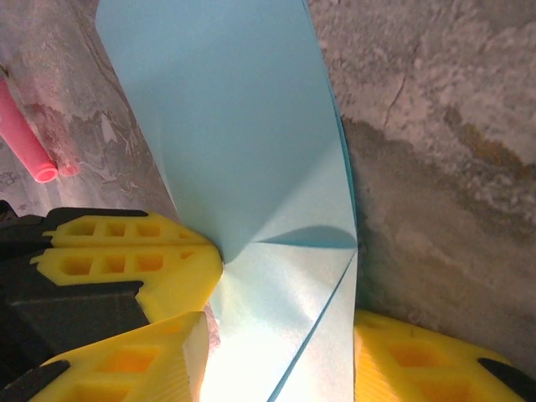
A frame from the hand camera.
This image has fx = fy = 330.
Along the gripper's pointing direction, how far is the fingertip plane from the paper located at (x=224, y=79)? Still 42 mm.
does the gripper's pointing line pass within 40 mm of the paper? no
